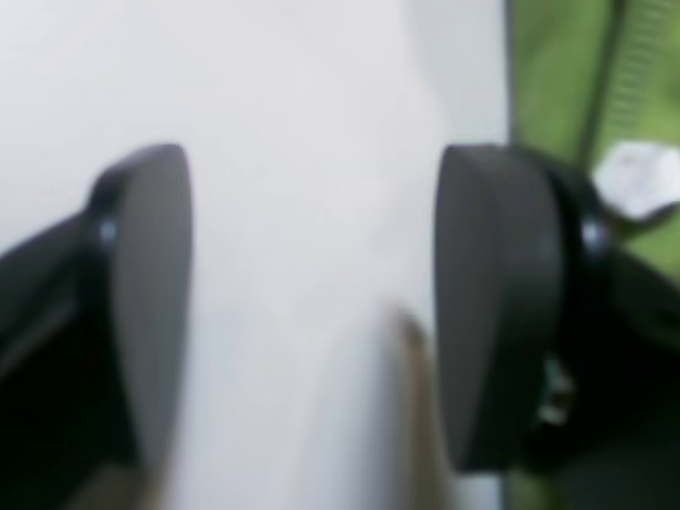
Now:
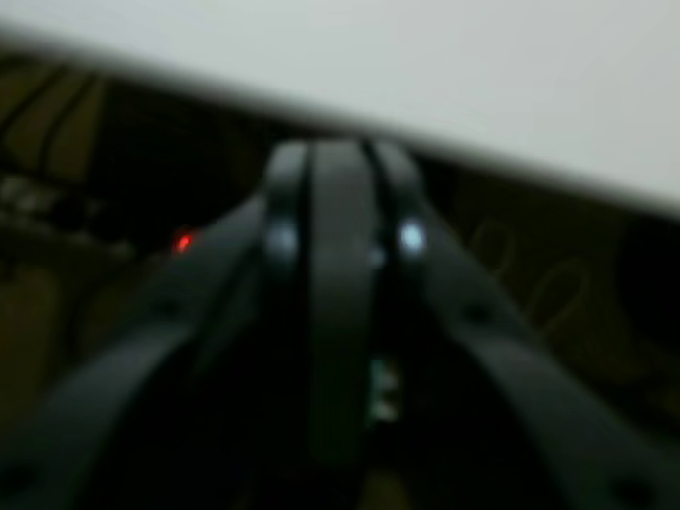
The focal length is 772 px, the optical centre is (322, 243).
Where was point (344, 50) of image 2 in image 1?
out of view
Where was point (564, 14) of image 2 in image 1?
out of view
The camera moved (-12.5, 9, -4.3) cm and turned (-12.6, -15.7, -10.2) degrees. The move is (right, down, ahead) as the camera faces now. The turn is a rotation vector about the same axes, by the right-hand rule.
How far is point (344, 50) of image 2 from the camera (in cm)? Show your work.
Match in image 1: out of view, so can't triangulate
Depth ≈ 15.8 cm
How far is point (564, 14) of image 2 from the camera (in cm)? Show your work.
Match in image 1: out of view, so can't triangulate
Depth ≈ 16.3 cm
